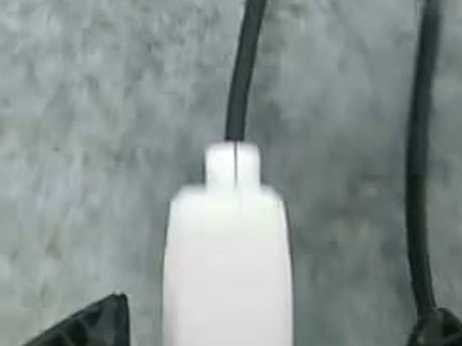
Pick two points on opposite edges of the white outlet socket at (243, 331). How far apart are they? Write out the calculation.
Real size ≈ 2.1 cm
Endpoints: (163, 331), (293, 331)
Size in pixels = 293 - 163 = 130 px
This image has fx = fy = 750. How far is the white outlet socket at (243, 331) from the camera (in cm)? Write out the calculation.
Depth = focal length · real size / size in pixels = 750 · 2.1 / 130 = 12.1 cm
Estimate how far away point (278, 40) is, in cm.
15.1
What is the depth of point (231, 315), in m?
0.12
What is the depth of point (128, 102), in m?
0.15
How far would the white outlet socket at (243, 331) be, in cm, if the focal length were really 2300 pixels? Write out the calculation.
Depth = focal length · real size / size in pixels = 2300 · 2.1 / 130 = 37.2 cm
